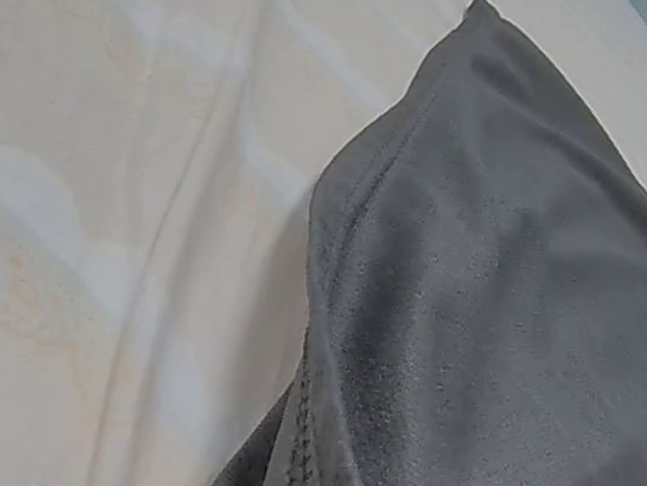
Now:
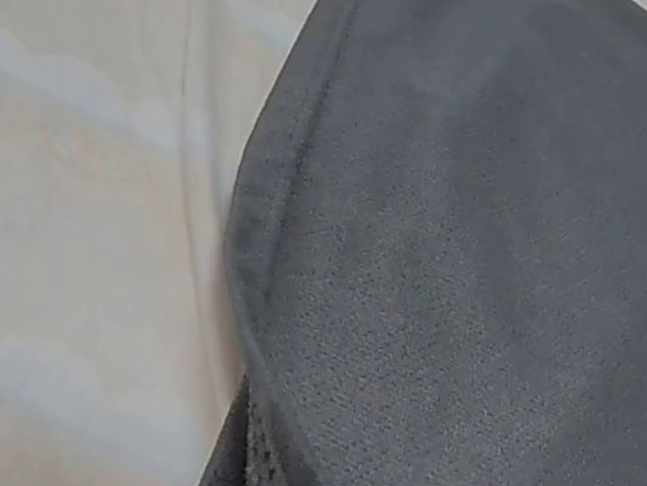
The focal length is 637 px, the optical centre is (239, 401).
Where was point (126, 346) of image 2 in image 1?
out of view
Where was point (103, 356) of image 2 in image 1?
out of view
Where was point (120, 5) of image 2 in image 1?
[122, 108]
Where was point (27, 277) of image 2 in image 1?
out of view
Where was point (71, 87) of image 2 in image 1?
[25, 197]
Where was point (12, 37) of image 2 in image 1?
out of view
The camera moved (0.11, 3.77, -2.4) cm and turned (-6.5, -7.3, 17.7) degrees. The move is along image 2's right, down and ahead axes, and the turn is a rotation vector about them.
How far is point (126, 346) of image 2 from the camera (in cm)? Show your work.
In image 1: out of view, so can't triangulate
Estimated depth ≈ 13.7 cm
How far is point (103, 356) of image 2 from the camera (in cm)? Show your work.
In image 1: out of view, so can't triangulate
Estimated depth ≈ 13.5 cm
